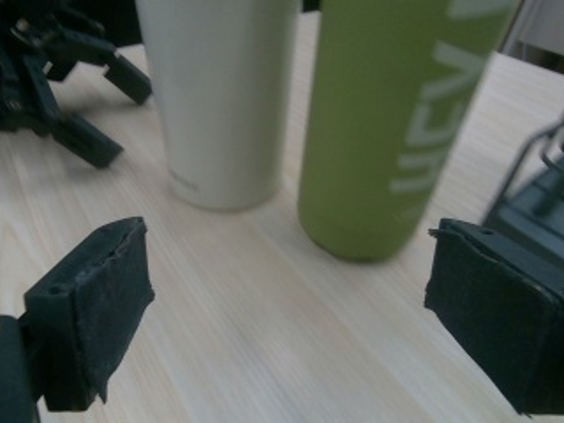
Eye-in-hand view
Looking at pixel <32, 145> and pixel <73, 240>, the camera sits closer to pixel <73, 240>.
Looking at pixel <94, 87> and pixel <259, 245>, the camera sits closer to pixel <259, 245>.
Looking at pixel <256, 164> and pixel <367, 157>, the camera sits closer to pixel <367, 157>.
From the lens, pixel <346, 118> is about 165 mm away.
